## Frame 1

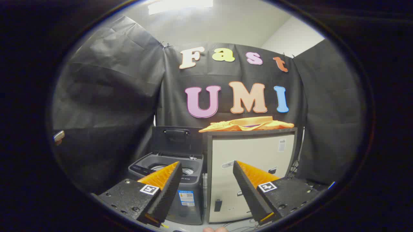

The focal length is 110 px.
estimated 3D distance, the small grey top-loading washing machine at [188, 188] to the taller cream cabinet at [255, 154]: 0.28 m.
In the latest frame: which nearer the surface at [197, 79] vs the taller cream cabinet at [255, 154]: The taller cream cabinet at [255, 154].
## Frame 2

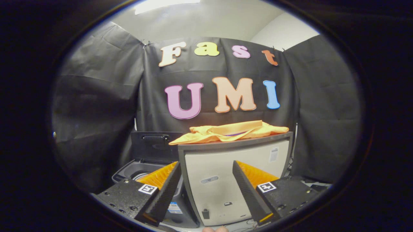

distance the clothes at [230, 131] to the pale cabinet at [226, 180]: 0.18 m.
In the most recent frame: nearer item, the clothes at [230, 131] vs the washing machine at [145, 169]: The clothes.
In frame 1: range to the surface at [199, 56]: 0.85 m.
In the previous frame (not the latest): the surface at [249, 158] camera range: 0.33 m.
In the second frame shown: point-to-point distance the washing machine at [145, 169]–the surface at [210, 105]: 0.68 m.
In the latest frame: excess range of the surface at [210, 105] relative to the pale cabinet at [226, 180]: 0.49 m.
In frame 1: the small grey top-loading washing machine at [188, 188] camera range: 0.31 m.
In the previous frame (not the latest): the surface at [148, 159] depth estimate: 0.55 m.
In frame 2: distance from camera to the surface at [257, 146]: 0.28 m.
